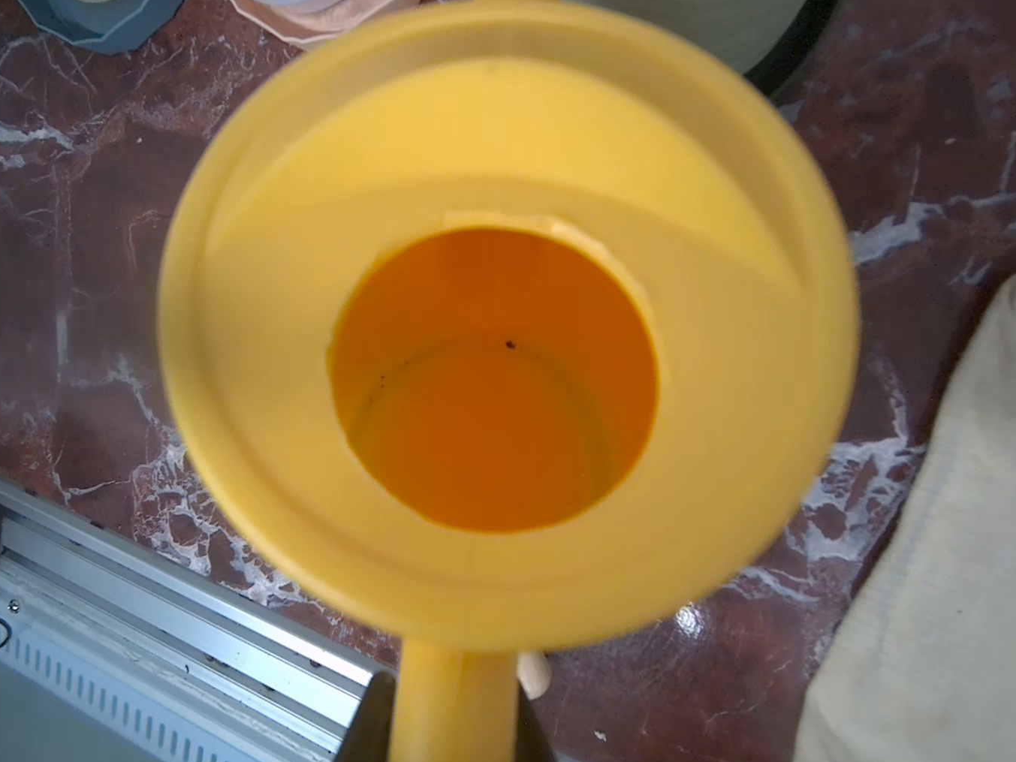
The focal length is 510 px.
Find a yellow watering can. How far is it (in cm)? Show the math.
Position in the image: (490, 229)
Edge pixels: (283, 570), (732, 73)
Apparent size = √((732 - 283)² + (570 - 73)²) = 670 px
Physical size ≈ 8.8 cm
Depth = focal length × physical size / apparent size = 510 × 8.8 / 670 = 6.7 cm
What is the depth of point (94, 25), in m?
0.306
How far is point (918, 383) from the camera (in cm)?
20.5
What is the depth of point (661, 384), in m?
0.064
